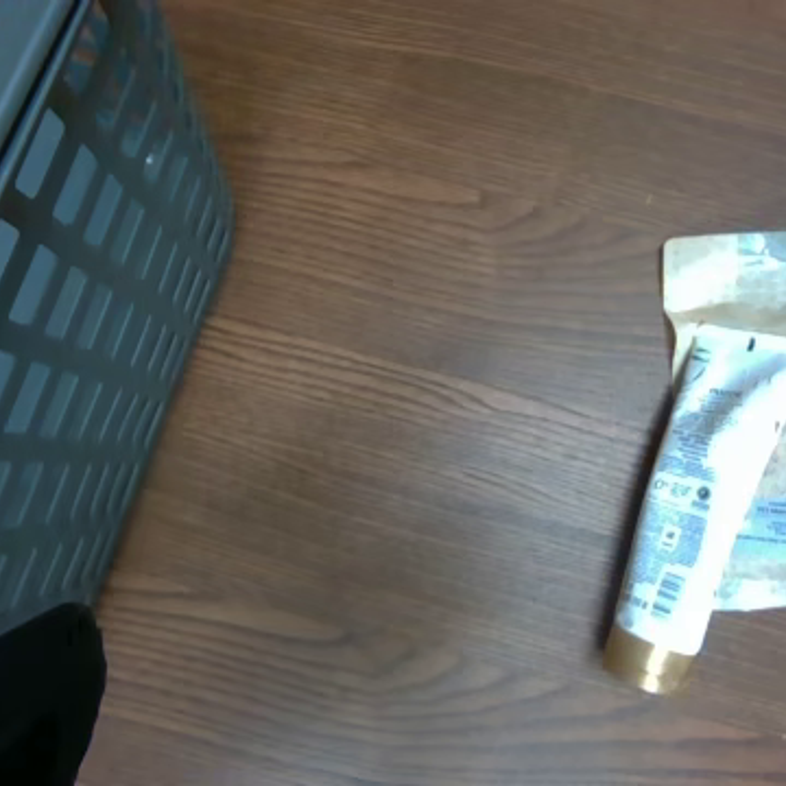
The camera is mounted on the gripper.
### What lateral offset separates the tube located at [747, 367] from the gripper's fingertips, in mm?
Should be 165 mm right.

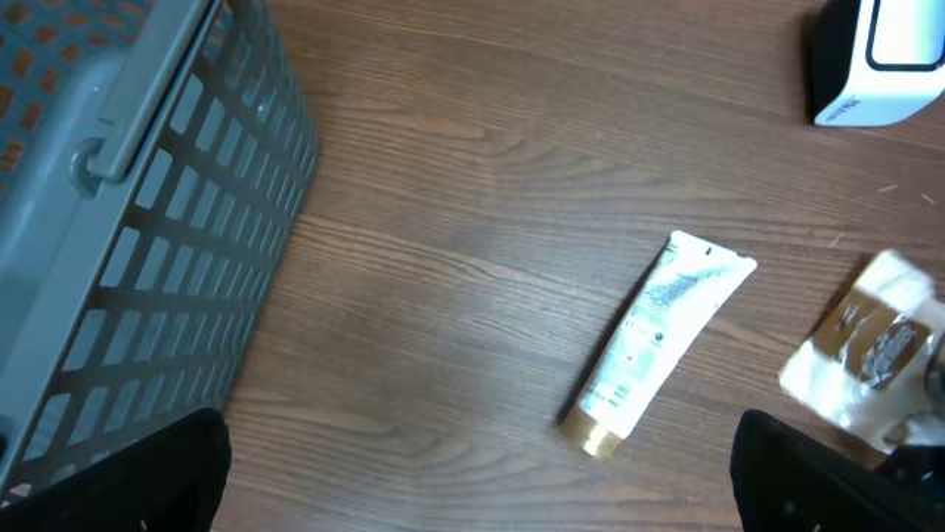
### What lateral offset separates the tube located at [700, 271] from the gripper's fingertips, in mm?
Should be 194 mm right.

